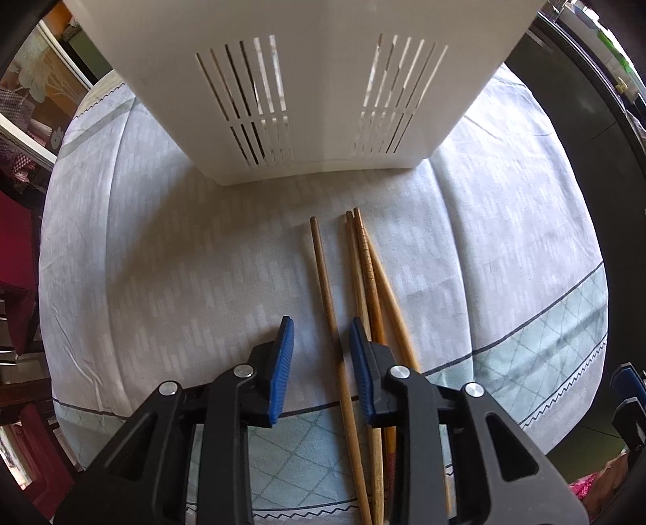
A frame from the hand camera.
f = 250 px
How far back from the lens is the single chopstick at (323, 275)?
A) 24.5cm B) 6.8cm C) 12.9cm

C) 12.9cm

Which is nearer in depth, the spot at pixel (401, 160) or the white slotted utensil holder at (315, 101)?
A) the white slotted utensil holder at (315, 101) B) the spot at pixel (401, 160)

A) the white slotted utensil holder at (315, 101)

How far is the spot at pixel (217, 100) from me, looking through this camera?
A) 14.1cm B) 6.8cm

B) 6.8cm

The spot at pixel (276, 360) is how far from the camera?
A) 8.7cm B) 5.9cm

A) 8.7cm

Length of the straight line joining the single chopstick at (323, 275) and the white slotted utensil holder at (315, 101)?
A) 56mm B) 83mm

B) 83mm

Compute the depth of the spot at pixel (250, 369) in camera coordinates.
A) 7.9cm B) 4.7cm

A) 7.9cm

